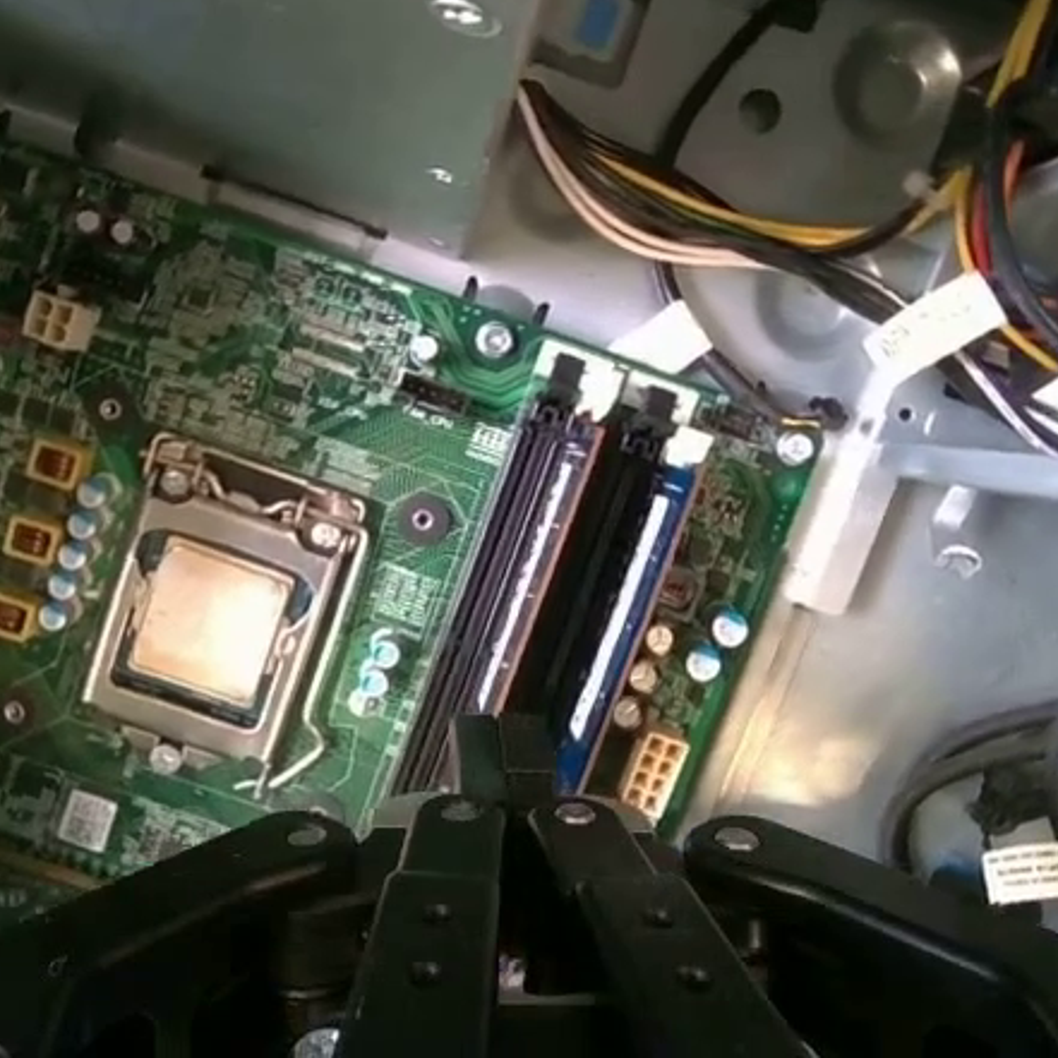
1. Width of the processor socket seen at (233, 591) greater than 20 mm?
yes
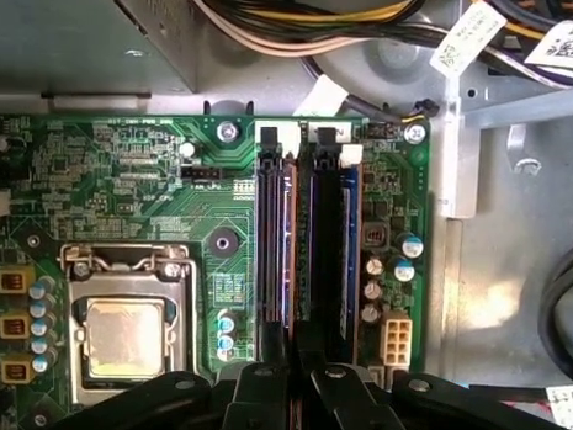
2. Width of the silver square processor seen at (126, 328) greater than 14 mm?
yes
